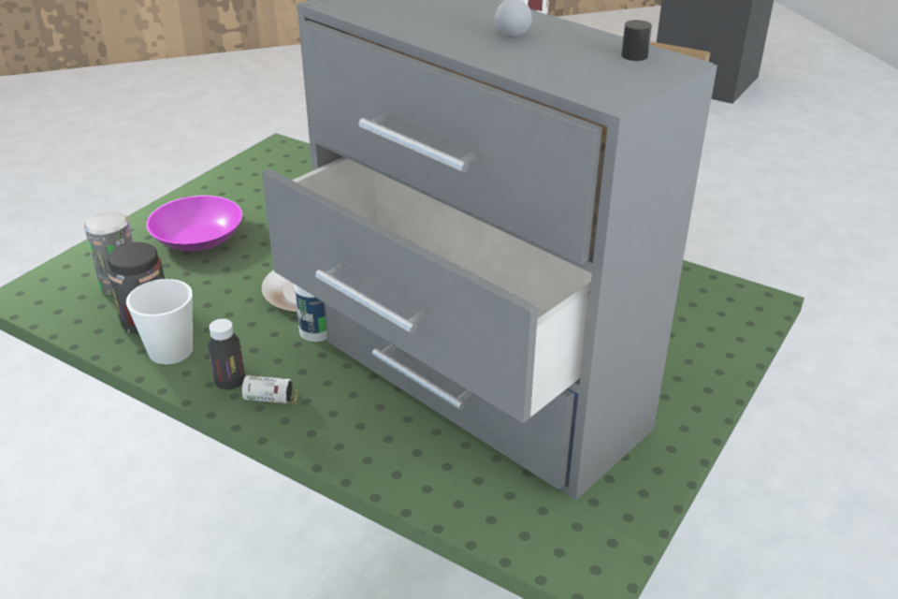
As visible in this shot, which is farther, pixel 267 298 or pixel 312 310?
pixel 267 298

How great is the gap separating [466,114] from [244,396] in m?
0.534

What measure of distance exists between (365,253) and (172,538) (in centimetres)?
115.7

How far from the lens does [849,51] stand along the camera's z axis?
4.220m

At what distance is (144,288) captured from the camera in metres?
1.368

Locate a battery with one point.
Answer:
(267,389)

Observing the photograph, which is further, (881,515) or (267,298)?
(881,515)

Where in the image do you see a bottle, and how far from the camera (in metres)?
[225,356], 1.293 metres

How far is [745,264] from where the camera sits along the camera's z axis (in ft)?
9.267

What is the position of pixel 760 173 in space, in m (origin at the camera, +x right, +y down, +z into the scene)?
(1.075, -0.435, 3.286)

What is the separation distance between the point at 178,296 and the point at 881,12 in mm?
3719

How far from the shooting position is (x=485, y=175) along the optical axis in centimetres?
100.7

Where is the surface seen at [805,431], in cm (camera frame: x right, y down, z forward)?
(84.2, 31.2, 224.4)

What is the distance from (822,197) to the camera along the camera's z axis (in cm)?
314.9

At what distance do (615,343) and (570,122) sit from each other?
28.3 centimetres

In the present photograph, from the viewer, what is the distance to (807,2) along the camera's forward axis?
4529 millimetres

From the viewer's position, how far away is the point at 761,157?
11.100 feet

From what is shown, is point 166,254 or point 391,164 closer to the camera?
point 391,164

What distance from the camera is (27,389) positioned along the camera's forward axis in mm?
2359
